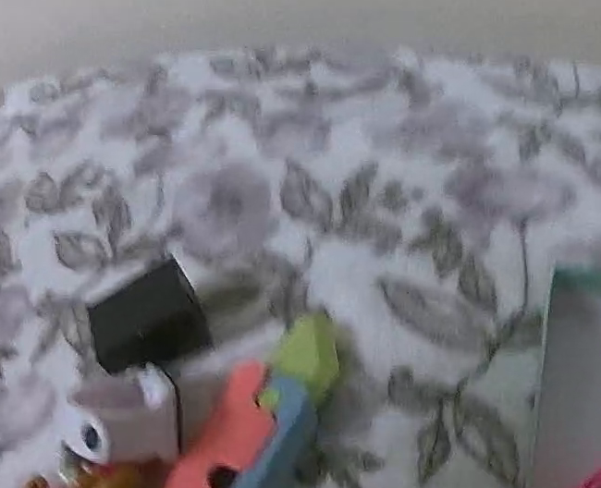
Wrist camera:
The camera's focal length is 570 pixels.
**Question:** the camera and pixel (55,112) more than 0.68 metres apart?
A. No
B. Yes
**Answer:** A.

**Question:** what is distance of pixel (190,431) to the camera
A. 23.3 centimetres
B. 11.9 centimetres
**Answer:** A.

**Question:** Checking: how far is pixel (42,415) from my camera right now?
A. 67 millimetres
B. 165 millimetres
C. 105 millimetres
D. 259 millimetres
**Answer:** D.

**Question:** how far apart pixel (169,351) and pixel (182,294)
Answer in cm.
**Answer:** 2.8 centimetres

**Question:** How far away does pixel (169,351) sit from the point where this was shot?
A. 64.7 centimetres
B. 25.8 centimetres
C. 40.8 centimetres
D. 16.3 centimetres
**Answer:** B.

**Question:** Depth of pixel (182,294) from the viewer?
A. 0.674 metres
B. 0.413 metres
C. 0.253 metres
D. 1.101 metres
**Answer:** C.

